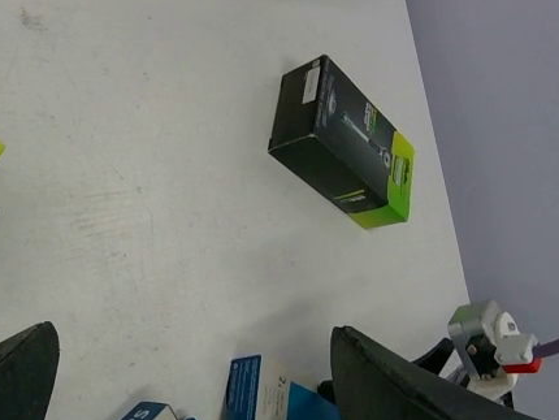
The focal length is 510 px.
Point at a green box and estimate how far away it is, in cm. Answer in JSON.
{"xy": [333, 138], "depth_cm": 48.1}
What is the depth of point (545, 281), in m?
0.77
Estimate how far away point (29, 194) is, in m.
0.33
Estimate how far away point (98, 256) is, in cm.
36.3
